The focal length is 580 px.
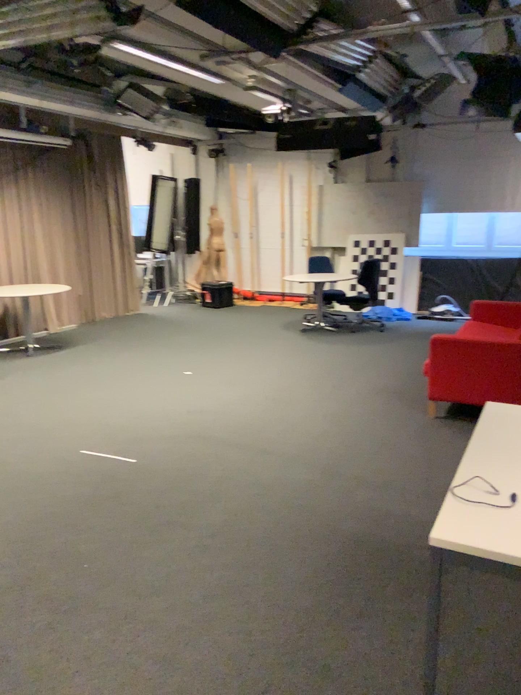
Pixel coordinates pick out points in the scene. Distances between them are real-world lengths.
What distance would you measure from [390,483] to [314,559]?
89 centimetres

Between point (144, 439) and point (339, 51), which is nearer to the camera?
point (144, 439)

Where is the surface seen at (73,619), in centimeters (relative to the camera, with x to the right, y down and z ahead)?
(-72, 107, 221)

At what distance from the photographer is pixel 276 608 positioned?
89.2 inches

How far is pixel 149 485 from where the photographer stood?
130 inches

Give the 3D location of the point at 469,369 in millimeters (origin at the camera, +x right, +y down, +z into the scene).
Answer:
(1542, 216, 4223)

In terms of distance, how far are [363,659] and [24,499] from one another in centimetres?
203

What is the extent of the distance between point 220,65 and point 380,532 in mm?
3922

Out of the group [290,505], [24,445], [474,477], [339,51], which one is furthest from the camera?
[339,51]

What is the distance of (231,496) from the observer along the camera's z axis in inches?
125

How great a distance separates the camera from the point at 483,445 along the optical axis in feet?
6.50

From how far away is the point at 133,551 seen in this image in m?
2.66

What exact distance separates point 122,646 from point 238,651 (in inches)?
16.7

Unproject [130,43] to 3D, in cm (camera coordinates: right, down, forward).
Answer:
(-92, -210, 408)

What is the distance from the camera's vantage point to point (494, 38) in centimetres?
407

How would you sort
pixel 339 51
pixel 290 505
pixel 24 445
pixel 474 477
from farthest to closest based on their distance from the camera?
pixel 339 51 → pixel 24 445 → pixel 290 505 → pixel 474 477

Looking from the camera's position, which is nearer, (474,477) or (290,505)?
(474,477)

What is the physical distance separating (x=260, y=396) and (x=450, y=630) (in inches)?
117

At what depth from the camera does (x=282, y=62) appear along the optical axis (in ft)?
15.0

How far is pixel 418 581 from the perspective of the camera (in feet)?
8.03

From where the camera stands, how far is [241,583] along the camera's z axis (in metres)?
2.42

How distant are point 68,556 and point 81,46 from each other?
3008 millimetres
